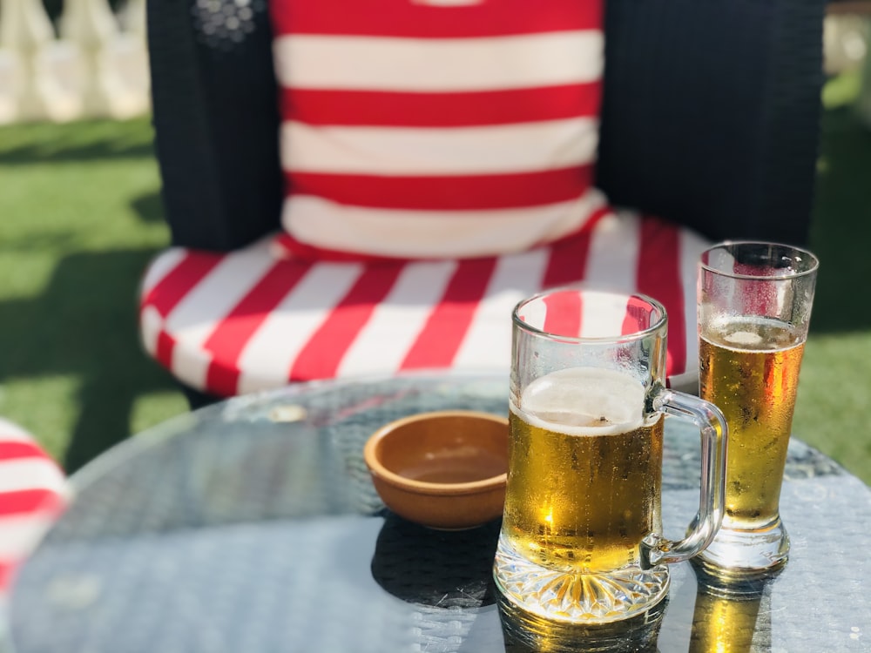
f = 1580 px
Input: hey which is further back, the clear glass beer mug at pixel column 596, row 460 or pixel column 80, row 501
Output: pixel column 80, row 501
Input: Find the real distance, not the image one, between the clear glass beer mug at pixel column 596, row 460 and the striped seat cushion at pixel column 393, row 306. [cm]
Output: 56.6 centimeters
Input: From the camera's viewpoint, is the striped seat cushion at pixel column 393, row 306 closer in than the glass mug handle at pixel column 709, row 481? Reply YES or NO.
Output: NO
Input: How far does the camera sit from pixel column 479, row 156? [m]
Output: 1.392 meters
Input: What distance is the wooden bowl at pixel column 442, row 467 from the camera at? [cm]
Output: 88.5 centimeters
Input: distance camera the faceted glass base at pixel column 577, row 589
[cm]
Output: 76.3 centimeters
